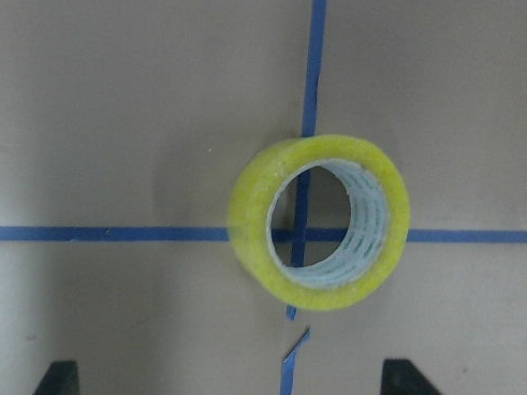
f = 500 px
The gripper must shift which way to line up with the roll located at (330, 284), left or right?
Right.
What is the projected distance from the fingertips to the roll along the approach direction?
16.7 cm.
